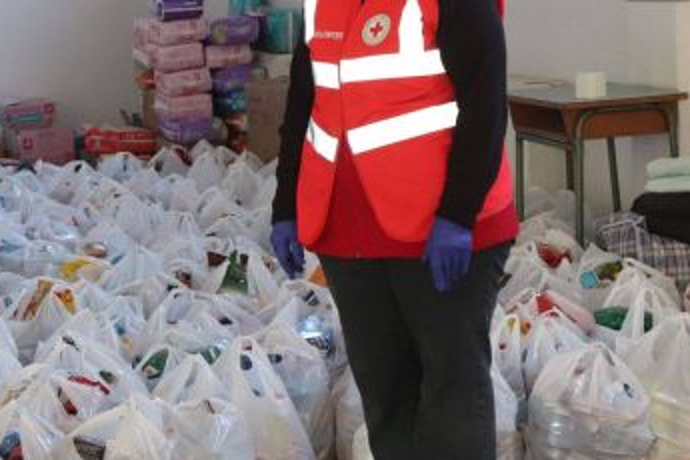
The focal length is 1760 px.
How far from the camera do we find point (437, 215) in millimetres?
2899

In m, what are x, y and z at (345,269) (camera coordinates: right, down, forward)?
(0.00, 0.07, 3.04)

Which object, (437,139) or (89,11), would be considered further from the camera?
(89,11)

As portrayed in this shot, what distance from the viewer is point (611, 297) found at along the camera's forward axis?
4220mm

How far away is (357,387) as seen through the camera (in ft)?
11.3

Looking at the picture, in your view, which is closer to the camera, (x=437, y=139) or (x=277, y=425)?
(x=437, y=139)

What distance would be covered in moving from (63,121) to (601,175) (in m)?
3.18

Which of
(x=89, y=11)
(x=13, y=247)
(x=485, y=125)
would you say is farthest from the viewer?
(x=89, y=11)

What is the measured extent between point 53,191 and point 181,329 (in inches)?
90.6

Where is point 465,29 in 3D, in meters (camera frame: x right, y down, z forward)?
(0.20, -0.33, 2.89)

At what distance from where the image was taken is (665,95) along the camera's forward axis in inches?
203

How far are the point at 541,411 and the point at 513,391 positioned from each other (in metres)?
0.12

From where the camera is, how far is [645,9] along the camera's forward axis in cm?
542

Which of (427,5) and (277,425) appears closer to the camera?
(427,5)

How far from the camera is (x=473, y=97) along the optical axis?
9.53 ft

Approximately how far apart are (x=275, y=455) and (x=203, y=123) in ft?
13.4

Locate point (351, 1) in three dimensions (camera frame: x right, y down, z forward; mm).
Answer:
(10, -392, 3011)

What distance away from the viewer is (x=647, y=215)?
15.7 feet

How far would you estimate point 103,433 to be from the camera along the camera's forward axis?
132 inches

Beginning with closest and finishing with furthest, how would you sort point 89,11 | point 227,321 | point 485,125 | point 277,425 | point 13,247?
point 485,125
point 277,425
point 227,321
point 13,247
point 89,11

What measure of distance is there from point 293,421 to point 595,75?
6.36 feet

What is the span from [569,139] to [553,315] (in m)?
1.31

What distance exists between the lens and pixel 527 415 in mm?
3648
